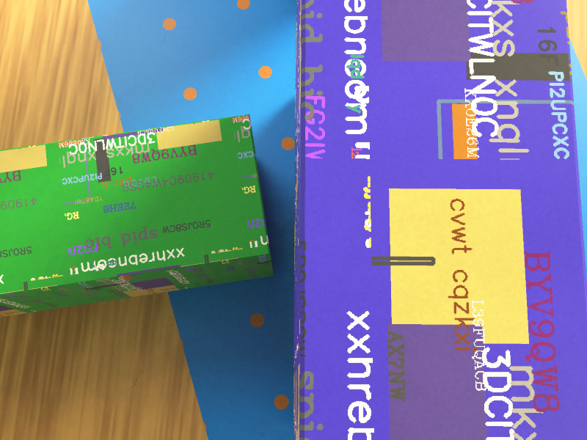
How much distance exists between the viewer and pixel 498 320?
0.442 feet

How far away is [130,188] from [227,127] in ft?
0.180

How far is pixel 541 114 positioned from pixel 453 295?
3.8cm

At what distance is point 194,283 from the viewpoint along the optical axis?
1.353 ft

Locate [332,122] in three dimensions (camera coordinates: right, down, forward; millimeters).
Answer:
(7, -18, 142)

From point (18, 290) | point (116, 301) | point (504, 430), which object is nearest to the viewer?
point (504, 430)

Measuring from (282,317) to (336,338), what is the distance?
29.5 cm

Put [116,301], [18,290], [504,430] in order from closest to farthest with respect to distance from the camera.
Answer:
[504,430]
[18,290]
[116,301]

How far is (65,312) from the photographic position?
42.7cm

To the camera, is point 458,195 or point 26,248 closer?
point 458,195

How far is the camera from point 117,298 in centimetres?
42.5

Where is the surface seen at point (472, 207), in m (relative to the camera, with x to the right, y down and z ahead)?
(0.032, -0.002, 0.139)

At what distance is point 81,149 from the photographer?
37.0 cm

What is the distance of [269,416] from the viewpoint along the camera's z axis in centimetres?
41.6

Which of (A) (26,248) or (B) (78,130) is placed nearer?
(A) (26,248)

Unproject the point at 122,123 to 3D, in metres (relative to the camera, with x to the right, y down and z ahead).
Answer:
(-0.100, -0.056, 0.449)

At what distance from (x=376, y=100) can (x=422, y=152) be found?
1.3 centimetres

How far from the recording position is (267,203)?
440 millimetres

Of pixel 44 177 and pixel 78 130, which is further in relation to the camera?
pixel 78 130

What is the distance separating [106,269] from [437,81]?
0.812ft

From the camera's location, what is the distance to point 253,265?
382mm

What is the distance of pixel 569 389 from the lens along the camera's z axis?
0.435ft

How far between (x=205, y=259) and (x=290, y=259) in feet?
0.276
